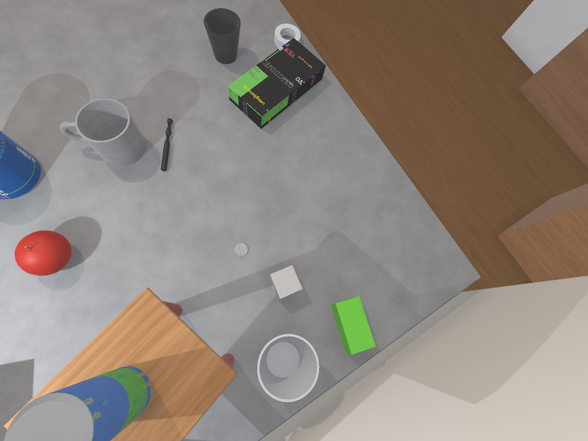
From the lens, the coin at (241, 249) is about 0.536 m away.
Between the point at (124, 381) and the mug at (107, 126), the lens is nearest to the point at (124, 381).
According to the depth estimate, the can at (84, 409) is 0.212 m from the camera.
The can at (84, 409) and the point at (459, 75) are 1.880 m apart.
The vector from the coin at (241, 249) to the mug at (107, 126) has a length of 0.319 m.
